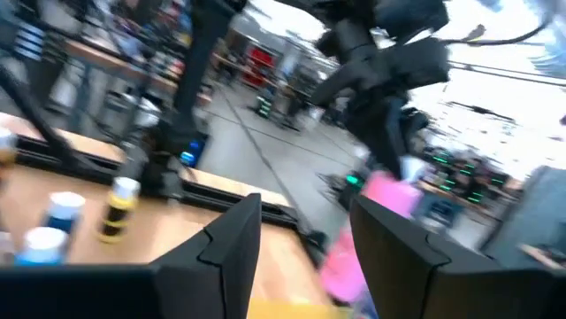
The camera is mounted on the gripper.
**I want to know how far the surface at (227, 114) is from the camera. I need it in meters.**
5.141

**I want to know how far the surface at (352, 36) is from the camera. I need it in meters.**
0.336

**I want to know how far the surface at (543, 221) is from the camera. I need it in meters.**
3.291

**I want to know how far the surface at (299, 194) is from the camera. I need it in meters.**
3.424

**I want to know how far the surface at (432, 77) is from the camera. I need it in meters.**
0.301

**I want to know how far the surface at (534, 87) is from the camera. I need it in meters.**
3.619

